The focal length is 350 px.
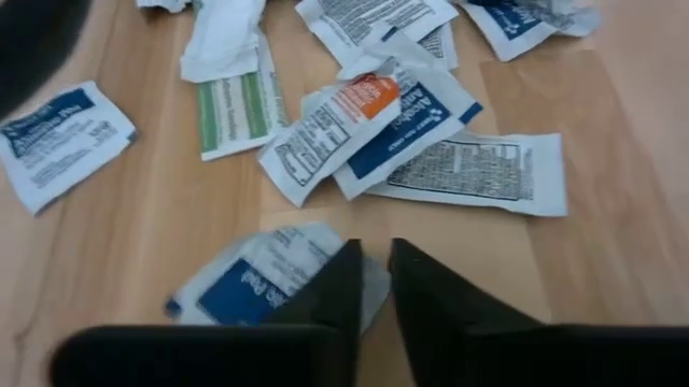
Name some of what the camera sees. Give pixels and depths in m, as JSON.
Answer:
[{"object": "blue-printed packet", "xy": [259, 290], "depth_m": 0.111}]

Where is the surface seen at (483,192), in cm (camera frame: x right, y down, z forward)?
(4.6, -0.1, 11.6)

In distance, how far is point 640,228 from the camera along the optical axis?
0.107m

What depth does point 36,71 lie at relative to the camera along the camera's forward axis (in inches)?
6.32

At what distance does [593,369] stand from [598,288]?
0.271 ft

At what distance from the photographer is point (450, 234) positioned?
0.113 m

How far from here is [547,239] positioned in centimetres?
10.9

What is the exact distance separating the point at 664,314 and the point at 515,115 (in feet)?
0.246

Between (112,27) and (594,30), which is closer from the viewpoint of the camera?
(594,30)

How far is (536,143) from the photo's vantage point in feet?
0.392

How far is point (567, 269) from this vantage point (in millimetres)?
105

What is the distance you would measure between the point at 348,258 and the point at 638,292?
87mm

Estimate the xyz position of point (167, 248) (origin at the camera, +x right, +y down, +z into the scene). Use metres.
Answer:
(-0.063, 0.018, 0.121)

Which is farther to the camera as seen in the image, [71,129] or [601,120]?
[71,129]

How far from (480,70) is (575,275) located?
8.1cm

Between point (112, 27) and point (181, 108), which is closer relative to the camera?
point (181, 108)

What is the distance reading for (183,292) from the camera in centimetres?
11.4

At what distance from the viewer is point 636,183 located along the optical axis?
113mm
